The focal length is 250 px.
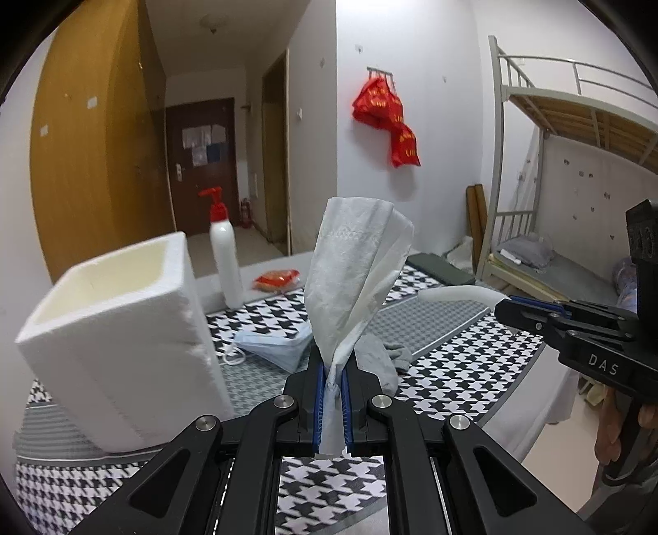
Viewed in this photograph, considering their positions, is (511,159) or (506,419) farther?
(511,159)

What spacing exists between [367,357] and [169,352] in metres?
0.207

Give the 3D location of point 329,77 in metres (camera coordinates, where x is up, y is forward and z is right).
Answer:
(1.217, 1.108, -0.008)

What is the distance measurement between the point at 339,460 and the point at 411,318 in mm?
247

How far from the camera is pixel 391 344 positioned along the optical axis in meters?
0.303

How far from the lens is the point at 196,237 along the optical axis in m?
3.322

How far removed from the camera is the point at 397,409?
0.074 meters

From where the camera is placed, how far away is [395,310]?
0.399 meters

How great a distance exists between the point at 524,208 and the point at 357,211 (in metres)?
2.408

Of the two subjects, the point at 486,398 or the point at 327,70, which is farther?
the point at 327,70

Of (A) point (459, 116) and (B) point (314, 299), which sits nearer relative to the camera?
(B) point (314, 299)

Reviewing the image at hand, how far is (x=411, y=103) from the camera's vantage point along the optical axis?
131.7 centimetres

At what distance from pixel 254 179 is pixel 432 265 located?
3122 mm

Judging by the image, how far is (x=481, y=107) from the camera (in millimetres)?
1616

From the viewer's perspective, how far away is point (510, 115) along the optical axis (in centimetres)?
142.9

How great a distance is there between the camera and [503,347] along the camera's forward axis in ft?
1.003

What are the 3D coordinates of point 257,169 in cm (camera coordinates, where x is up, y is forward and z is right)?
(143.8, 279.5, -90.3)

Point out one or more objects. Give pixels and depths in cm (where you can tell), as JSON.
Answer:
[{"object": "white foam box", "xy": [119, 329], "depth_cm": 12.5}, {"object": "bunk bed", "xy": [594, 126]}, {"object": "grey cloth", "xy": [380, 358], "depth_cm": 28.1}, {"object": "white paper tissue", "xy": [356, 272], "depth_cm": 9.7}, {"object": "blue face mask", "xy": [275, 348], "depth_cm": 27.6}]
